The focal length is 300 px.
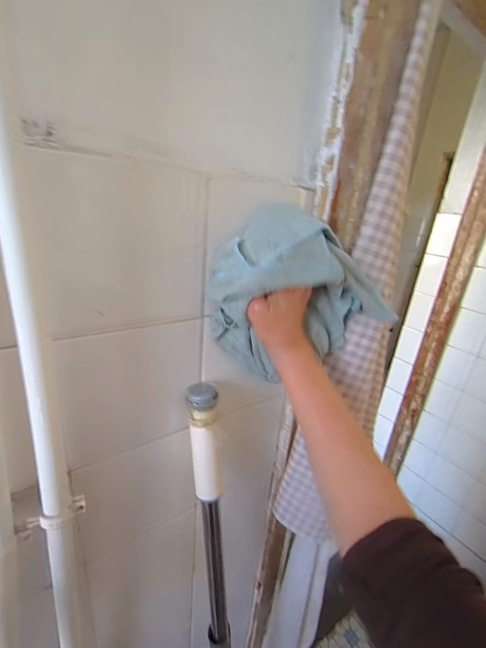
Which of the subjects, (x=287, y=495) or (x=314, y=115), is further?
(x=287, y=495)

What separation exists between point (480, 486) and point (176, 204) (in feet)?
4.93

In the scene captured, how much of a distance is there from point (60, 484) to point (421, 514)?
159.4 cm

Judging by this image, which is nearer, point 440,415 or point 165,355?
point 165,355

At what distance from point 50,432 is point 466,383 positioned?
1.34 m

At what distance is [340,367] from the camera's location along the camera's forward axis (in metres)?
0.45

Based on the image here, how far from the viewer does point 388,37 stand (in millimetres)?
328

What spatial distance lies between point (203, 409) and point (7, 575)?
0.22 m

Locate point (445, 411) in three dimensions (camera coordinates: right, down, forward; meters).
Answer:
(0.814, 0.352, 1.219)

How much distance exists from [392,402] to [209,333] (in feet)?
4.35

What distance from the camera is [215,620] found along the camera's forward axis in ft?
1.44

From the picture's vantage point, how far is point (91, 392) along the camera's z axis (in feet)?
1.00

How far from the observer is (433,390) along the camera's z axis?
124.9 cm

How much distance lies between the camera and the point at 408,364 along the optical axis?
1.31m

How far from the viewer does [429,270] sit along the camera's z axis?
3.963 ft

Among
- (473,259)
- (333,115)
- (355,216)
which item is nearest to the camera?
(333,115)

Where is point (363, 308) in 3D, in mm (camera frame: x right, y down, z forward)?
(155, -20, 390)

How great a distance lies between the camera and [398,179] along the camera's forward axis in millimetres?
372

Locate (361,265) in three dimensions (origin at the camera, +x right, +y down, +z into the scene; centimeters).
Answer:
(15.8, -7.8, 40.3)

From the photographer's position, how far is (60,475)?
10.27 inches

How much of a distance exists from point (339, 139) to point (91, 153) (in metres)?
0.27

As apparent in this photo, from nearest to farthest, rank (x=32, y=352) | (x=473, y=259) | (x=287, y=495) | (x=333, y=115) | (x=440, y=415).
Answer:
(x=32, y=352) < (x=333, y=115) < (x=287, y=495) < (x=473, y=259) < (x=440, y=415)

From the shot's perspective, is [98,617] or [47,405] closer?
[47,405]
